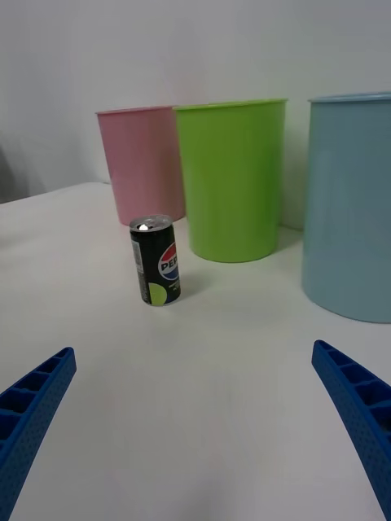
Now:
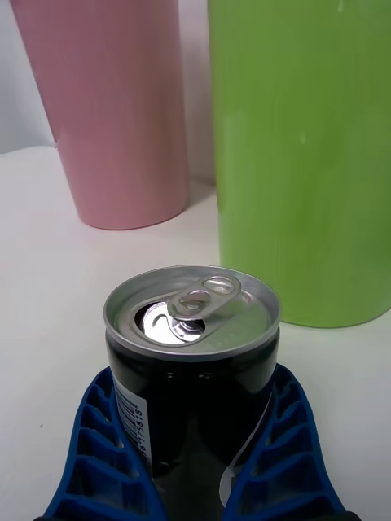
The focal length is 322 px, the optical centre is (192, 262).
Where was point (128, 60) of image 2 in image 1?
[150, 140]
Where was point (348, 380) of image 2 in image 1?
[230, 277]
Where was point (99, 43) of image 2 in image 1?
[137, 133]
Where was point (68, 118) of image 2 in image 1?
[119, 166]
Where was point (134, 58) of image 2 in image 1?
[153, 139]
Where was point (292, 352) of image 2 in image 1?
[211, 269]
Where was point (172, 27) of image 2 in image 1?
[173, 123]
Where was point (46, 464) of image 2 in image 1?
[105, 295]
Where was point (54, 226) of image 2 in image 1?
[105, 225]
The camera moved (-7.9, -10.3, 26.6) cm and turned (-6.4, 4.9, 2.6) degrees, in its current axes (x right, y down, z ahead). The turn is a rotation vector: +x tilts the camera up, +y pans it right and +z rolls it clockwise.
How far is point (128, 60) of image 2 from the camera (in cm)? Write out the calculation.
Same point in image 1: (150, 140)
Lens distortion: too large to triangulate
Depth by eye ≈ 28.4 cm
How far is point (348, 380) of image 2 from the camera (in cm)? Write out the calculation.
Same point in image 1: (230, 277)
Lens distortion: small
With the camera's turn undone = (230, 277) rotated by (6.4, -4.9, -2.6) degrees = (202, 240)
Disparity in x = 202 - 348 = -146 px
Pixels from centre = 202 - 192 = 10 px
Depth = (focal length · move right - pixels from centre · move ahead) / disparity = (322 · (-7.9) - 10 · 26.6) / (-146) = (-2543.8 - 266) / (-146) = -2809.8 / (-146) = 19.2 cm
